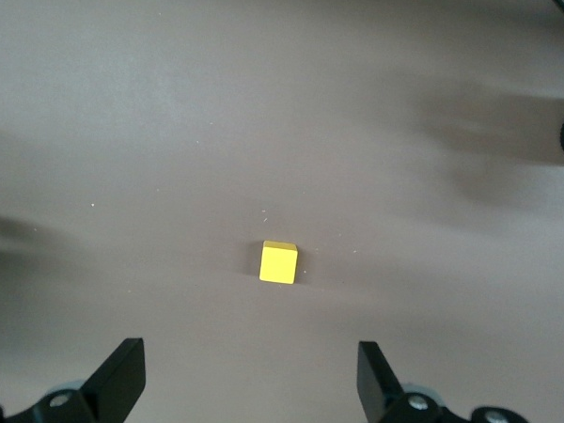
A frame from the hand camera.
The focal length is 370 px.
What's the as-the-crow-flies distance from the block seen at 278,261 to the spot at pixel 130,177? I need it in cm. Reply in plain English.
The vector from the block seen at 278,261 to the spot at pixel 130,177 has a length of 26.4 cm.
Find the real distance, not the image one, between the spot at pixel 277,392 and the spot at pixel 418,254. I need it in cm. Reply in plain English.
Measured in 3D, the distance from the spot at pixel 277,392 to the spot at pixel 418,254 is 32.5 cm.
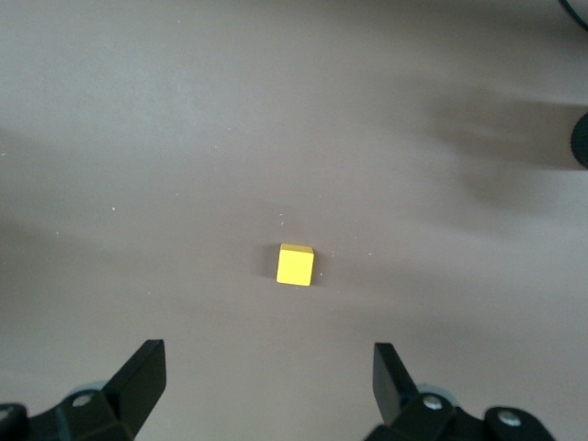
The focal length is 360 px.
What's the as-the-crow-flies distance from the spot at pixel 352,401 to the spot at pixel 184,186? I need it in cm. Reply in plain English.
The vector from the spot at pixel 352,401 to the spot at pixel 184,186 has a length of 45.9 cm.
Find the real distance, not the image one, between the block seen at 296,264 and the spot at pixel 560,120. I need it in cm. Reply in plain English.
Measured in 3D, the distance from the block seen at 296,264 to the spot at pixel 560,120 is 45.8 cm.
